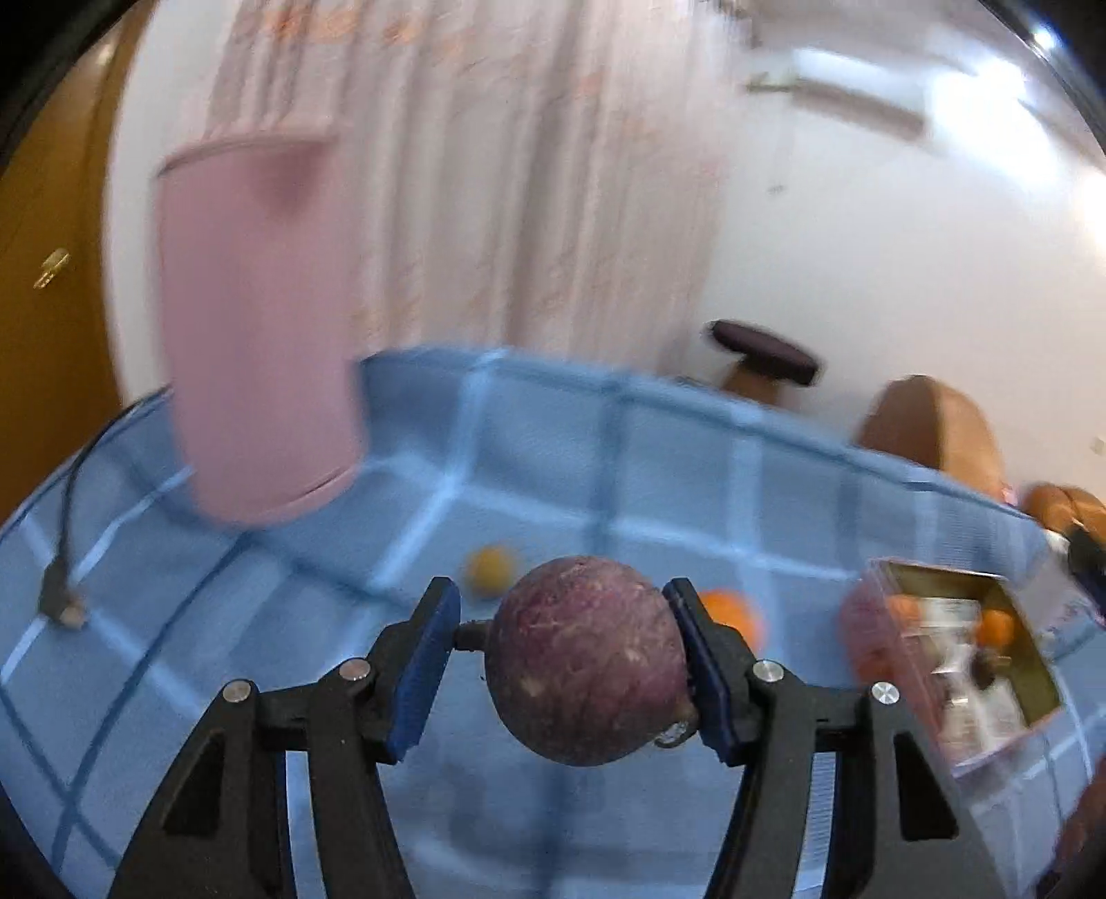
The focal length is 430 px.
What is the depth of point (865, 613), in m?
0.196
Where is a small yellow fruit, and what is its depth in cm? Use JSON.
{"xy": [489, 572], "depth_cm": 20.9}
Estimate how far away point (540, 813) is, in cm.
12.4
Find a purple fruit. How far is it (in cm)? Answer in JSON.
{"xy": [585, 666], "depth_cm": 7.5}
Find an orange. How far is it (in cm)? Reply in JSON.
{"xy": [727, 606], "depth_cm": 18.4}
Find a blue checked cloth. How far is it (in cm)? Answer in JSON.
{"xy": [551, 460], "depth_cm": 29.7}
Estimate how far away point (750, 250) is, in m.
2.059
